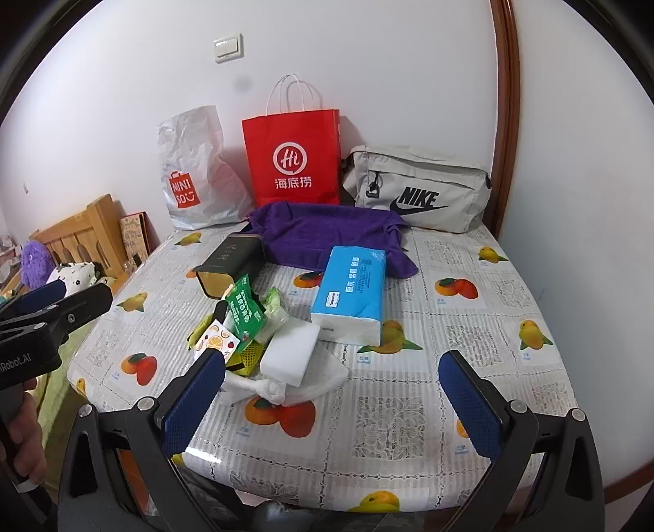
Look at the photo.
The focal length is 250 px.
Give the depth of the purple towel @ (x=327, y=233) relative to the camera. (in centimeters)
Roughly 56 cm
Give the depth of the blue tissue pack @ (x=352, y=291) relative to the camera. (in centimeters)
Roughly 33 cm
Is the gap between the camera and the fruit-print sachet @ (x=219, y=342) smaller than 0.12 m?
No
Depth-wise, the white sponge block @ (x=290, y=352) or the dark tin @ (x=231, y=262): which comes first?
The white sponge block
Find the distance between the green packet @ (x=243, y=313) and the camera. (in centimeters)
Roughly 31 cm
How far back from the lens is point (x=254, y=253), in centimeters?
Roughly 43 cm
